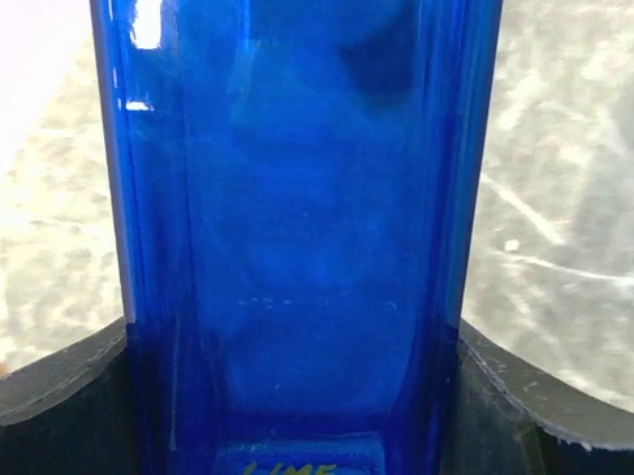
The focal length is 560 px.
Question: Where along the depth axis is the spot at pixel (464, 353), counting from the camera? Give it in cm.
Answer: 11.2 cm

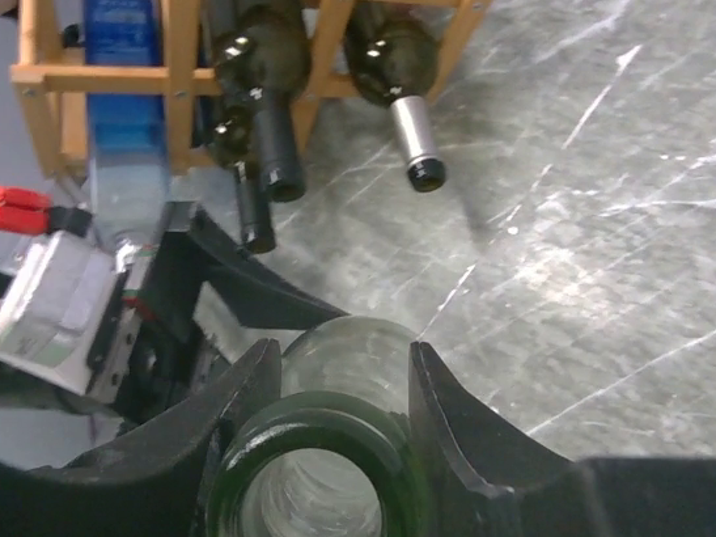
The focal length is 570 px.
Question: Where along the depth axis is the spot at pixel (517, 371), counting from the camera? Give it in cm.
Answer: 42.7 cm

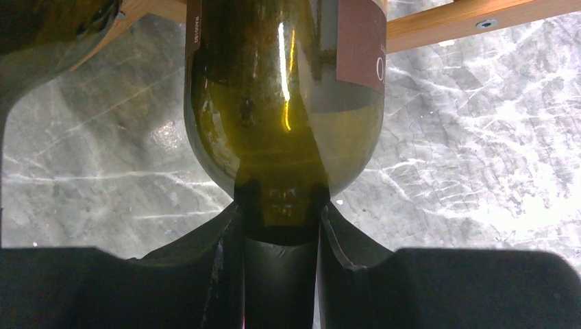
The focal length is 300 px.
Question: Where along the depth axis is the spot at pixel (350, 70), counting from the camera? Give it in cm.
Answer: 9.1 cm

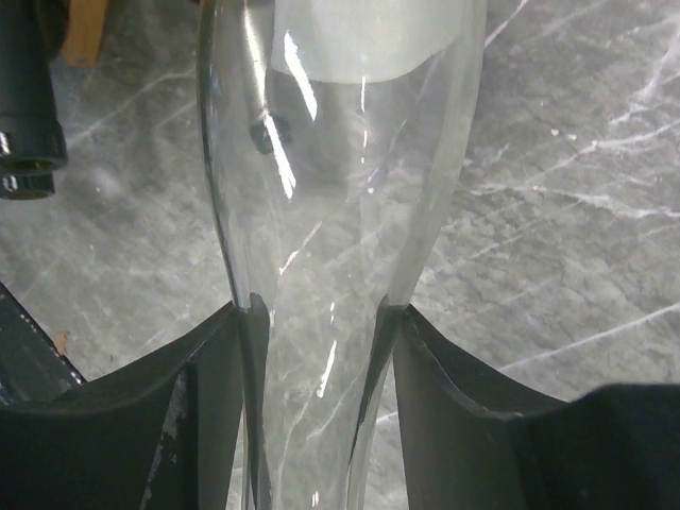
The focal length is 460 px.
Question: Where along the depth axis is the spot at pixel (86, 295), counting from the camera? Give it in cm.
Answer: 35.7 cm

